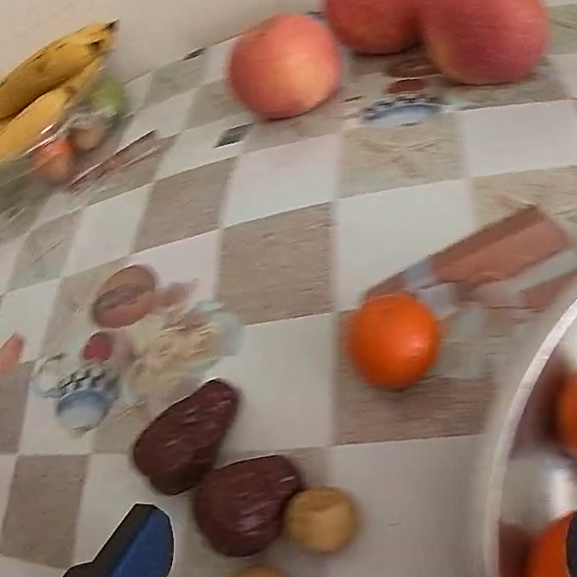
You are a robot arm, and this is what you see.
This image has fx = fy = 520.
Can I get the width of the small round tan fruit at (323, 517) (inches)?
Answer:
1.0in
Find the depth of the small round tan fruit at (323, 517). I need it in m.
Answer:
0.171m
